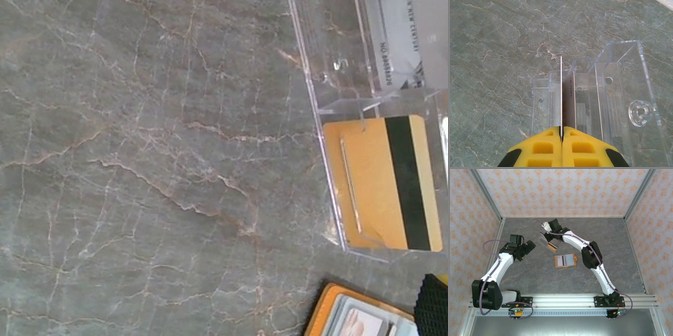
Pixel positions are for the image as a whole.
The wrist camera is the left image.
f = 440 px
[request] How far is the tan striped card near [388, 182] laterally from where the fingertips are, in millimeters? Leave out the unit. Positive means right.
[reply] +108
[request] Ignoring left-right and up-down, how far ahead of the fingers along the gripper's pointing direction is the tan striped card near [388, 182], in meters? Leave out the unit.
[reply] 0.148
